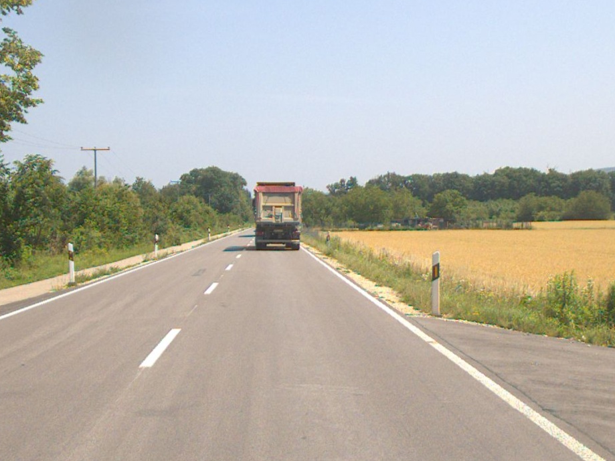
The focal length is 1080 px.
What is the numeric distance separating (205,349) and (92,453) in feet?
19.1

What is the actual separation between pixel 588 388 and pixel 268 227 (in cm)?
4878

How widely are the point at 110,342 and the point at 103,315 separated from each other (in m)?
4.18

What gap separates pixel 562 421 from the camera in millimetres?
8337

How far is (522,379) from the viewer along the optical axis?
10.7 meters

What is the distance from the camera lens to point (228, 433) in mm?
7845

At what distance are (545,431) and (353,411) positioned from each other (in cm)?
159

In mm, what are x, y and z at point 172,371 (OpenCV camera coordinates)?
(-1396, 1381, 11163)

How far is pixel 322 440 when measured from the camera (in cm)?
763

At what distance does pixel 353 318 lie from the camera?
1738 centimetres

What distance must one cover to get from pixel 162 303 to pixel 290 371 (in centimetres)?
963

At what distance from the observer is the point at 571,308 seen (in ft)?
56.4

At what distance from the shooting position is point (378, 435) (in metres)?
7.90

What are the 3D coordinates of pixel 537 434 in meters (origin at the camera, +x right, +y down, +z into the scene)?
(1.71, 1.45, 8.07)

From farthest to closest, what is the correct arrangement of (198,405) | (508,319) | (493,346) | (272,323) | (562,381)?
1. (508,319)
2. (272,323)
3. (493,346)
4. (562,381)
5. (198,405)

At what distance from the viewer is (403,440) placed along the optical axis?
7.70m

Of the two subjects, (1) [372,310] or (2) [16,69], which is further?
(2) [16,69]

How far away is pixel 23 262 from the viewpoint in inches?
1586

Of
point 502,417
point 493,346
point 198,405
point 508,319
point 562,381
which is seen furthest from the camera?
point 508,319

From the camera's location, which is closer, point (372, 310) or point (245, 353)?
point (245, 353)

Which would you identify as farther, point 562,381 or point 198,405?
point 562,381

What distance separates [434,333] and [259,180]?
5350cm

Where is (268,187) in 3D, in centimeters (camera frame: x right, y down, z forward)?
(-211, -222, 5872)
